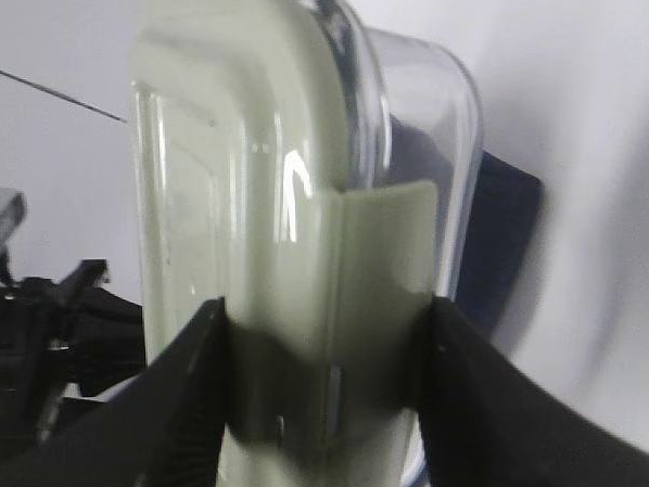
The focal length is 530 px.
> dist the surface at <241, 408> to the surface at <387, 302>? Roughly is fine.
4 centimetres
> dist the surface at <406, 348> to the surface at <206, 72>? Roughly is fine.
7 centimetres
> dist the surface at <284, 371> to the surface at <226, 443>? Roughly is fine.
2 centimetres
> I need to know if the surface at <206, 72> is closer than 20 centimetres to the camera. True or false?
True
